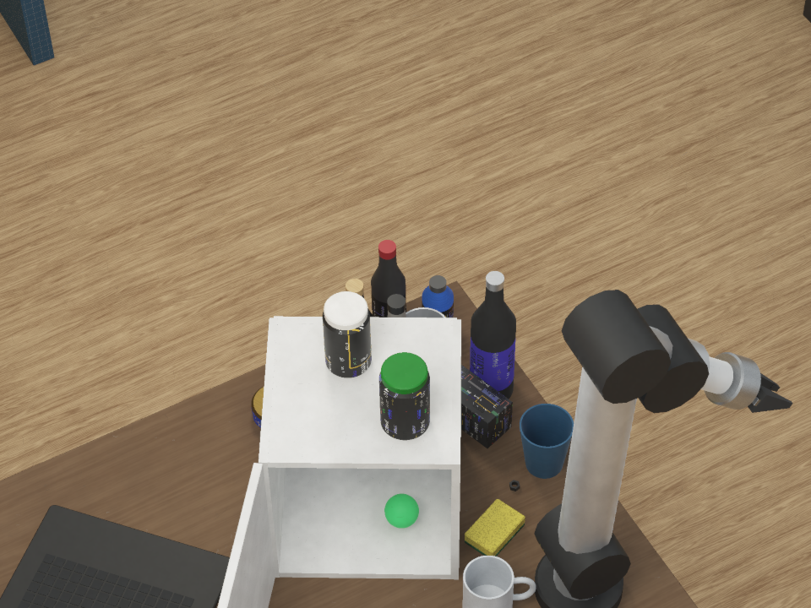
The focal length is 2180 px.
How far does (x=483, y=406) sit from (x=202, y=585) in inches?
21.99

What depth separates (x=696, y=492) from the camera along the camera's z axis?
14.715 feet

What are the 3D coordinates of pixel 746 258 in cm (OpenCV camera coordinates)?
(76.3, -10.1, 487.5)

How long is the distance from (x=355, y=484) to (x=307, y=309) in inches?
47.19

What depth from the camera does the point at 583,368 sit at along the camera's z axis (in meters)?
3.07

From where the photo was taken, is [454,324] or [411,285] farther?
[411,285]

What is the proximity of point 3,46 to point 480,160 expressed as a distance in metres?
1.22

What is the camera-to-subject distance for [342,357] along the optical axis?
334.1 cm

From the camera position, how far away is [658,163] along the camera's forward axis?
5058 millimetres

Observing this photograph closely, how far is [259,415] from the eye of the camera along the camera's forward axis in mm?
3708

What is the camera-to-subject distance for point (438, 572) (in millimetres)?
3533

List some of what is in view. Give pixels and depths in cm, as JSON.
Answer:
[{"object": "jar", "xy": [346, 334], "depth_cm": 329.5}]

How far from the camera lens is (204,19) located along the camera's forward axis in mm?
5374

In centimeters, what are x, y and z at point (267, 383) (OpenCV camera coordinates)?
(-21.5, 12.4, 338.2)

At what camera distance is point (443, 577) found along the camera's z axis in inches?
139.24

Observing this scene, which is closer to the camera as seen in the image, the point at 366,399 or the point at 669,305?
the point at 366,399

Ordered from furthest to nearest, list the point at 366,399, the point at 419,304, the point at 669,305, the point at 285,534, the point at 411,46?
the point at 411,46 > the point at 669,305 > the point at 419,304 > the point at 285,534 > the point at 366,399

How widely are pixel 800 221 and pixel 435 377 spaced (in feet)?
5.90
